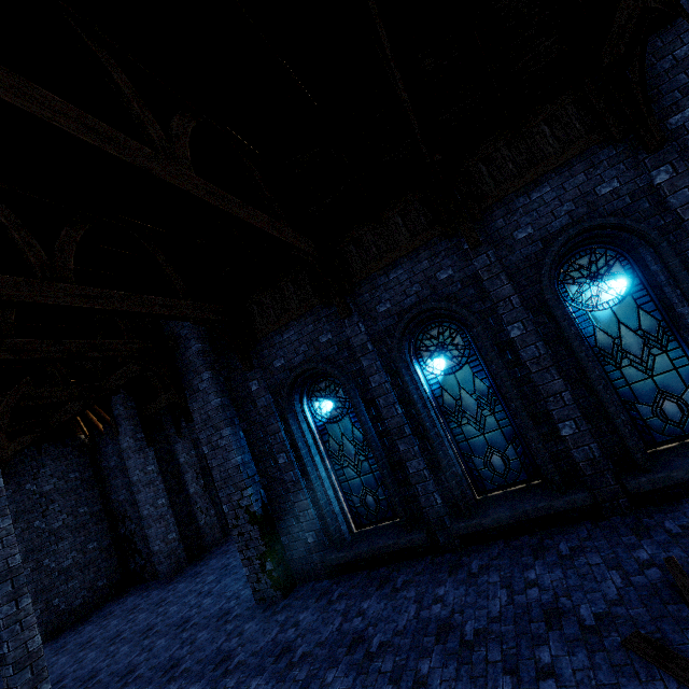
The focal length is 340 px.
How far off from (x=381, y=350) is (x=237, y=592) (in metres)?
7.96

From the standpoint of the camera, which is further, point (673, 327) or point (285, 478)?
point (285, 478)

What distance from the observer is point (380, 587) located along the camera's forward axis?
677 cm

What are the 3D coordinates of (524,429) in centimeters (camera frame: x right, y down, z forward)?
(335, 157, 639)

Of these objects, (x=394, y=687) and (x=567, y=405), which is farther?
(x=567, y=405)

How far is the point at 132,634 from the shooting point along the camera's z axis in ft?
32.0

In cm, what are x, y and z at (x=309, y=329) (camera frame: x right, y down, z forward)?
(-84, -35, 827)

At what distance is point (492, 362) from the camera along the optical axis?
6520mm

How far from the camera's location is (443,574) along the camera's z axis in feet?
20.7

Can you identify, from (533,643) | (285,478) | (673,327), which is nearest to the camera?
(533,643)

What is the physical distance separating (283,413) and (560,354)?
240 inches

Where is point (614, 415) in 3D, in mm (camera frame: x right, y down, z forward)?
(4449, 1163, 5684)

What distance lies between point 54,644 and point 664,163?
21.1m

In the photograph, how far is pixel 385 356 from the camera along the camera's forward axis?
7.52 m

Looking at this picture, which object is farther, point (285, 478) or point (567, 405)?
point (285, 478)

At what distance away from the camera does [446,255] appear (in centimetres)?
701

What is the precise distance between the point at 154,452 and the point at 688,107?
1956cm

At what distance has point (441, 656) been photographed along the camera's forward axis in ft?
14.9

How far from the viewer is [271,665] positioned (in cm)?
581

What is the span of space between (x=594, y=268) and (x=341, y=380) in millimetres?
5317

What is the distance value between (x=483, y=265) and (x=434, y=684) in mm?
6382

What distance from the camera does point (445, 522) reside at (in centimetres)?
696

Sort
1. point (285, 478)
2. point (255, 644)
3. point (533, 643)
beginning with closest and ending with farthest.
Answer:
point (533, 643)
point (255, 644)
point (285, 478)
